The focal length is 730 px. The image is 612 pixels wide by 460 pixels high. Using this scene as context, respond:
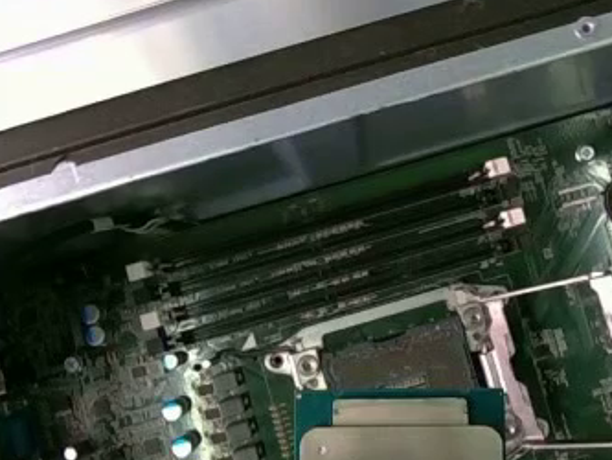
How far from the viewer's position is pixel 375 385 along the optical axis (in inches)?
11.52

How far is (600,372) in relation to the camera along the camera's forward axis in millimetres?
288

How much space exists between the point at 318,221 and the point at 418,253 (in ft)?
0.14

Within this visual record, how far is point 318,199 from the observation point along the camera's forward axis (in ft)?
0.99

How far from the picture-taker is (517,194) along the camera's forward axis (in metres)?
0.29

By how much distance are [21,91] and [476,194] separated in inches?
8.07

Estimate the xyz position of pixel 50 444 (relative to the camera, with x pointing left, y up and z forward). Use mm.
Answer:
(104, -88, 305)

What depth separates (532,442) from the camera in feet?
0.93

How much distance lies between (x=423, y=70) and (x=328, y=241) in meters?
0.15

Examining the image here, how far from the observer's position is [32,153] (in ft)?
0.52

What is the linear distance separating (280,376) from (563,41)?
19.0cm

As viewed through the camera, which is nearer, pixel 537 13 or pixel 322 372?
pixel 537 13

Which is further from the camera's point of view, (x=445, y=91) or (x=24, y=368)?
(x=24, y=368)

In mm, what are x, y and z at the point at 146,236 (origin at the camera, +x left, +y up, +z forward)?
(65, -3, 302)

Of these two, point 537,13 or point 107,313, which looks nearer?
point 537,13

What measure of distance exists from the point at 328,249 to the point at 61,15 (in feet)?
0.53

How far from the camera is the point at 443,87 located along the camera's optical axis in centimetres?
15.4

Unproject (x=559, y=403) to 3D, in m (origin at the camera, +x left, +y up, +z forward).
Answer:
(-0.103, -0.071, 0.288)

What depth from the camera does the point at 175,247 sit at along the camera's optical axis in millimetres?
306

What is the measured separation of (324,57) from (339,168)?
0.388 ft

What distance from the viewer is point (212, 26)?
1.062 ft
